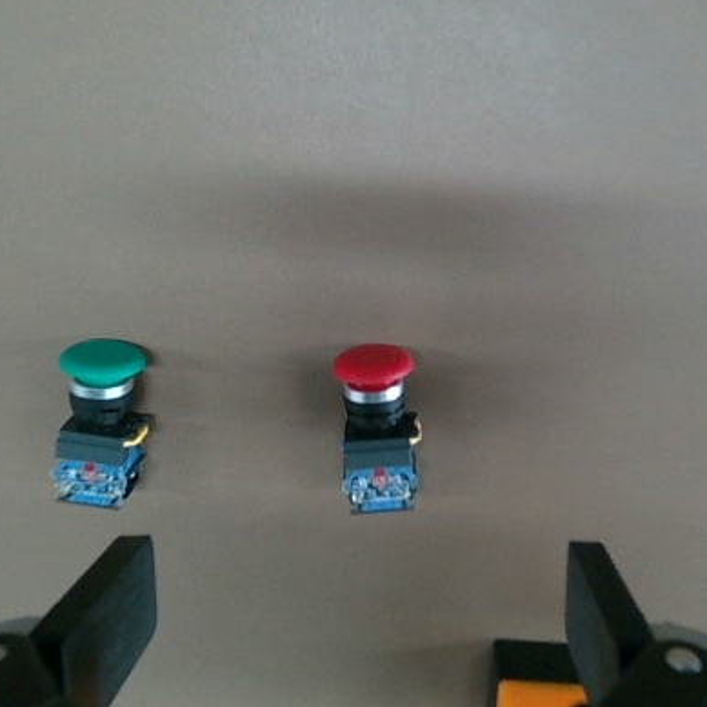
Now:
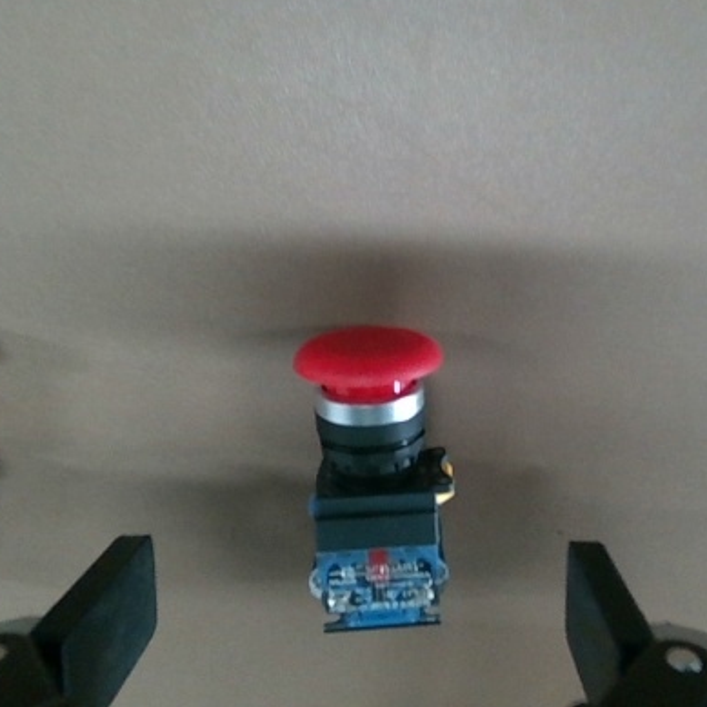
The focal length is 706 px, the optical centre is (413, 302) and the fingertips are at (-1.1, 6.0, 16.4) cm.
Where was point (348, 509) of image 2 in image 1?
[361, 447]
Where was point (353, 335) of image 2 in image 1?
[363, 351]
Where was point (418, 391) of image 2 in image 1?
[400, 383]
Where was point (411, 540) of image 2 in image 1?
[397, 463]
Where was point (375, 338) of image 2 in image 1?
[375, 354]
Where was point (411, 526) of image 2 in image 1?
[397, 455]
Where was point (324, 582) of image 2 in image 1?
[350, 486]
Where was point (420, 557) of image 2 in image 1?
[402, 472]
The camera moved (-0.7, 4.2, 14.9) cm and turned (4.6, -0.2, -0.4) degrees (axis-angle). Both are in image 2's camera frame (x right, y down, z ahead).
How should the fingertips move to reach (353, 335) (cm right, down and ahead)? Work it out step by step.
Match in image 1: (363, 351)
Lens distortion: small
Without the rotation = (363, 351) rotated by (-4.6, 0.2, 0.4) degrees = (365, 408)
Parallax in y = 408 − 335 = 73 px
Pixels from centre = 408 − 302 = 106 px
Depth = (focal length × move down − pixels from centre × move ahead) / parallax = (706 × 4.2 − 106 × 14.9) / 73 = (2965.2 − 1579.4) / 73 = 1385.8 / 73 = 19.0 cm
Right of the camera = (x − centre x) × depth / focal length = (353 − 413) × 19.0 / 706 = -1.6 cm
Down from the camera = (y − centre y) × depth / focal length = (335 − 302) × 19.0 / 706 = 0.9 cm
From the fingertips = (right, down, depth) − fingertips = (-1.6, 0.9, 19.0) − (-1.1, 6.0, 16.4) = (-0.5, -5.1, 2.6) cm
Between the fingers? no
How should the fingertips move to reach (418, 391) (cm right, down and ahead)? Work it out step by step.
Match in image 1: (400, 383)
Lens distortion: small
Without the rotation = (400, 383) rotated by (-4.6, 0.2, 0.4) degrees = (402, 441)
Parallax in y = 441 − 391 = 50 px
Pixels from centre = 441 − 302 = 139 px
Depth = (focal length × move down − pixels from centre × move ahead) / parallax = (706 × 4.2 − 139 × 14.9) / 50 = (2965.2 − 2071.1) / 50 = 894.1 / 50 = 17.9 cm
Right of the camera = (x − centre x) × depth / focal length = (418 − 413) × 17.9 / 706 = 0.1 cm
Down from the camera = (y − centre y) × depth / focal length = (391 − 302) × 17.9 / 706 = 2.3 cm
From the fingertips = (right, down, depth) − fingertips = (0.1, 2.3, 17.9) − (-1.1, 6.0, 16.4) = (1.2, -3.7, 1.5) cm
Between the fingers? no
